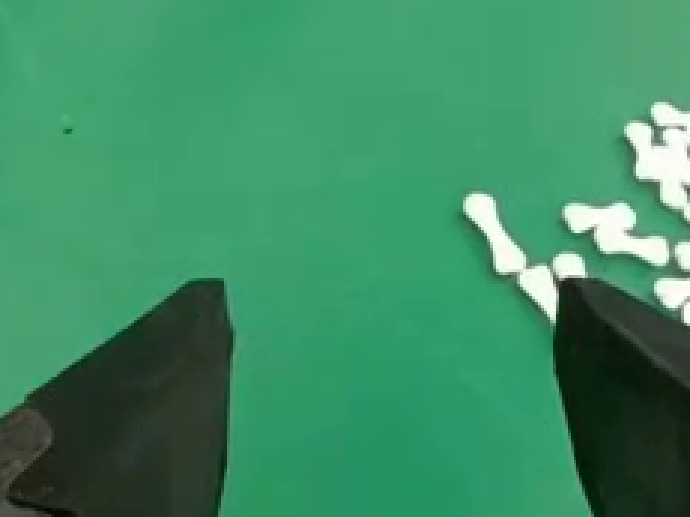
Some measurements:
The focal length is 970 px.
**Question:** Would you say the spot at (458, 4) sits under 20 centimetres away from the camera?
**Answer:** nope

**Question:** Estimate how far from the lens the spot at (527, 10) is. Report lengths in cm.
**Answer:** Looks like 37.2 centimetres.

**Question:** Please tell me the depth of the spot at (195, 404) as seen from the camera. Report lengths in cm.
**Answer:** 8.6 centimetres or so.

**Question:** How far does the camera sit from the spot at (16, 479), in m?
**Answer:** About 0.065 metres.

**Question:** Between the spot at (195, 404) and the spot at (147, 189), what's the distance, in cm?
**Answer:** ~15.3 centimetres

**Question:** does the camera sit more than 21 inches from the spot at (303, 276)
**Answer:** nope

